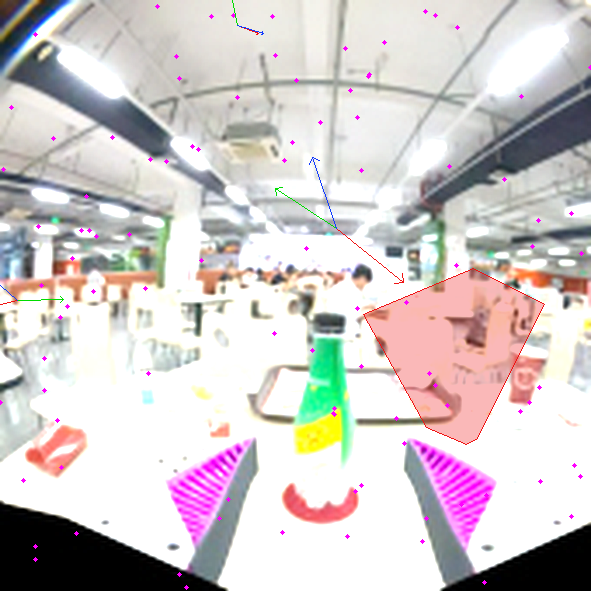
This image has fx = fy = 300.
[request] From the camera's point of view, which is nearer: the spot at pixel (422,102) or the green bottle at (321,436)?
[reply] the green bottle at (321,436)
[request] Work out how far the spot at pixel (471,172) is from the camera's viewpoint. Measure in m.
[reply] 4.13m
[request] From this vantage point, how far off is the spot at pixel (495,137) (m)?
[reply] 3.38m
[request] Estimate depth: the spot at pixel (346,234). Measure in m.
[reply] 7.55m
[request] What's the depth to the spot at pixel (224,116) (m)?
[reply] 4.10m
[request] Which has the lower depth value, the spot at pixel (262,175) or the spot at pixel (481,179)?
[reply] the spot at pixel (481,179)
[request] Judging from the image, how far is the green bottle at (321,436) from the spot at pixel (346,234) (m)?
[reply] 7.59m
